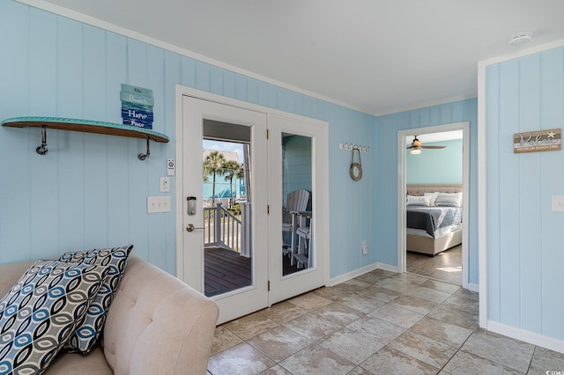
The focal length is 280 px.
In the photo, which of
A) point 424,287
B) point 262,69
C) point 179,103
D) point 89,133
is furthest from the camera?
point 424,287

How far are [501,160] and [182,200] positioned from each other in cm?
283

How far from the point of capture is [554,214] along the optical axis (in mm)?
2236

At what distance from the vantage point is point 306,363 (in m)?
2.02

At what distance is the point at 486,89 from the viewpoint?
101 inches

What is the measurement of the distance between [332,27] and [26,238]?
2.44 metres

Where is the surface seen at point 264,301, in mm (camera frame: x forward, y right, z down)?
(2916, -181, 1203)

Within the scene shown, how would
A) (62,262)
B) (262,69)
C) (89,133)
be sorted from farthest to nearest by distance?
(262,69) > (89,133) > (62,262)

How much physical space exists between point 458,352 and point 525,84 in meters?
2.29

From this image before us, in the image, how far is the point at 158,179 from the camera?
2201 mm

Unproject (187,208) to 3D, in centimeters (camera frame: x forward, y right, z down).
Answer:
(236, -81, 18)

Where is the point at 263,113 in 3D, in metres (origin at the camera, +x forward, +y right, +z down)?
(2.90, -0.20, -0.78)

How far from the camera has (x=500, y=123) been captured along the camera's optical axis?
248 cm

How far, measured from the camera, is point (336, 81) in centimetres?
307

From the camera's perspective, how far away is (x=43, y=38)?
1.74 meters

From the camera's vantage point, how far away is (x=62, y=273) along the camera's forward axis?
1.24 m

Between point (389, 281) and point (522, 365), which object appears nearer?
point (522, 365)

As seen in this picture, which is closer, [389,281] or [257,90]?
[257,90]

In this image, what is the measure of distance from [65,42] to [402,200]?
4.13 meters

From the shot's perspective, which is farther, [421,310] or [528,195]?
[421,310]

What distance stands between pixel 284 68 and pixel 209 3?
1068 millimetres

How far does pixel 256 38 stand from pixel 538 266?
2.97m

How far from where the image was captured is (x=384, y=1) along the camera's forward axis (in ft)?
5.67
